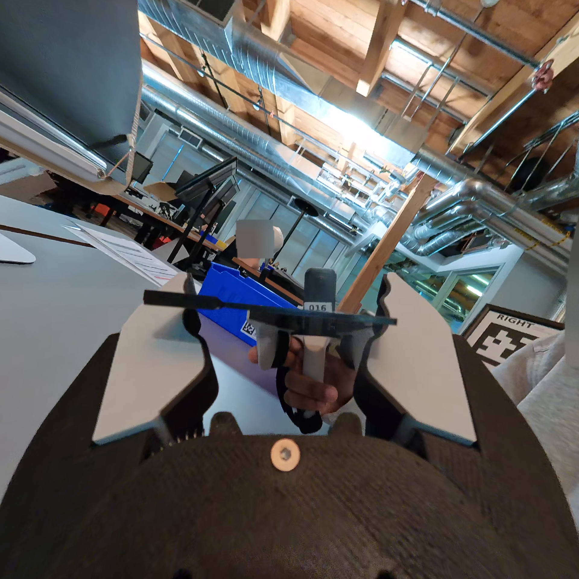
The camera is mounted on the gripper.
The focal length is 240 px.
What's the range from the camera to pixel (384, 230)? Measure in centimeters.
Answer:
About 429.6 cm.
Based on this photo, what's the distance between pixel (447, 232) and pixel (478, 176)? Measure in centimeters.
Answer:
About 112.4 cm.
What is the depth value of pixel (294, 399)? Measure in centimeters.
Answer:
About 26.6 cm.
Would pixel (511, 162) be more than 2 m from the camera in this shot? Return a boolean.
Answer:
True
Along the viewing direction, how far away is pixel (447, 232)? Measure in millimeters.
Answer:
About 3472 mm.
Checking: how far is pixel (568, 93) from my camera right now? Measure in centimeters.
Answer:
About 203.8 cm.
